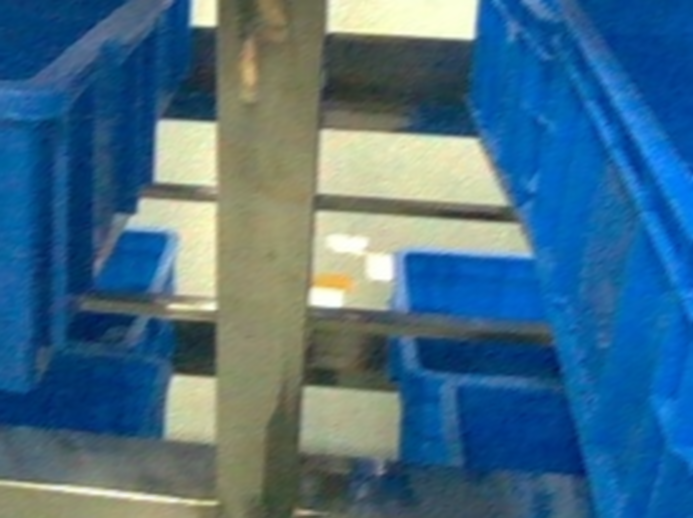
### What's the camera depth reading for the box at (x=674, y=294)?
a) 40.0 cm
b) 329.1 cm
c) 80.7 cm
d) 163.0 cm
a)

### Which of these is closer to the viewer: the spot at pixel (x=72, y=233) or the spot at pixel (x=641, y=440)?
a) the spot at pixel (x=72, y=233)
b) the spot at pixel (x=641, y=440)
b)

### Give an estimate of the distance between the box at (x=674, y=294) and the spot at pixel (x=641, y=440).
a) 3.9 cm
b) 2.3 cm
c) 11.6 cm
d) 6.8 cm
d)

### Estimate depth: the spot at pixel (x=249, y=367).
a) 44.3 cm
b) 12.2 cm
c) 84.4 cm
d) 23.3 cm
a)

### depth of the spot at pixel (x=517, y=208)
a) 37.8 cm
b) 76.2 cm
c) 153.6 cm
b)

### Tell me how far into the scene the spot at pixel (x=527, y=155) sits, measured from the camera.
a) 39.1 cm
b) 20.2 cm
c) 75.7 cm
c)

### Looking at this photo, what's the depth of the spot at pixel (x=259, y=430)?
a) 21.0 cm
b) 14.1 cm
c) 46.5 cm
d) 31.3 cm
c)

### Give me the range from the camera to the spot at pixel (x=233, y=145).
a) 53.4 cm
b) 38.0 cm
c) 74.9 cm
b)

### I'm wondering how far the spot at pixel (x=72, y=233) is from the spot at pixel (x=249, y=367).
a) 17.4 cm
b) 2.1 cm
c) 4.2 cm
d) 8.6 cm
a)

